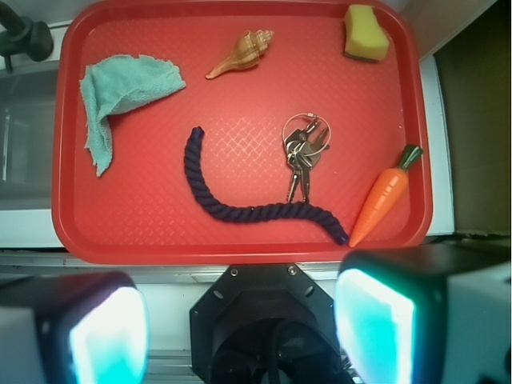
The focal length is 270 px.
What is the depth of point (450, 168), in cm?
30.1
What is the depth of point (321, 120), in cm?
29.3
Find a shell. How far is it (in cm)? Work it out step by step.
Location: (242, 54)
Edge pixels: (233, 49), (253, 67)
Apparent span = √((253 - 233)² + (67 - 49)²) = 27 px
Actual span ≈ 2.8 cm
Distance = focal length · actual span / apparent span = 270 · 2.8 / 27 = 28.0 cm
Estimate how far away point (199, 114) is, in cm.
29.2
